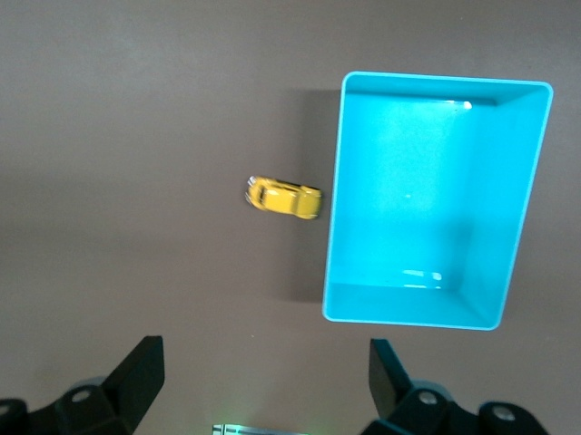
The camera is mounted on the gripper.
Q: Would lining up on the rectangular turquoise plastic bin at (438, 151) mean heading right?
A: Yes
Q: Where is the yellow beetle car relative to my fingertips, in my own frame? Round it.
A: Left by 2 cm, then up by 5 cm, then forward by 36 cm
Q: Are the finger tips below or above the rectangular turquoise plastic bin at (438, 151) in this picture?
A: Below
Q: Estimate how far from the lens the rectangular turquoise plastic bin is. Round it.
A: 51 cm
